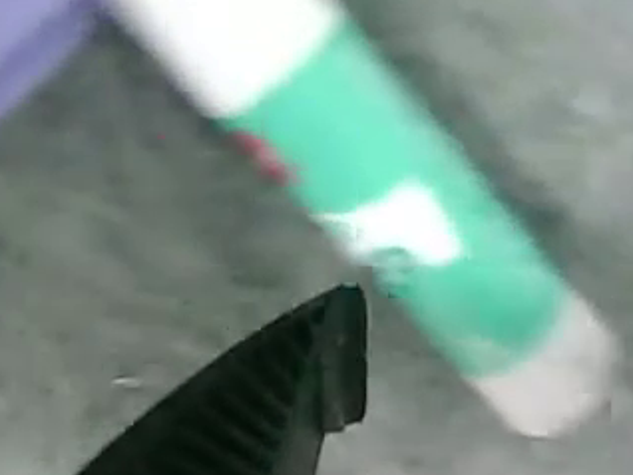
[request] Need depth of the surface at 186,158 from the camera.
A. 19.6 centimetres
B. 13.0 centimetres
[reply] B. 13.0 centimetres
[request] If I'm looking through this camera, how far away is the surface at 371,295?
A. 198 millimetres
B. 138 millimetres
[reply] B. 138 millimetres
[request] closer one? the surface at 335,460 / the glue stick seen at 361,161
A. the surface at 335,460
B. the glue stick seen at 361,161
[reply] B. the glue stick seen at 361,161
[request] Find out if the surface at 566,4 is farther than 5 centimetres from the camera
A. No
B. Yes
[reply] B. Yes
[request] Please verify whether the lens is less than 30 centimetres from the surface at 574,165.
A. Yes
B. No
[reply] A. Yes
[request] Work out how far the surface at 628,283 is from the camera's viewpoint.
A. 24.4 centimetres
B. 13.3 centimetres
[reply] B. 13.3 centimetres
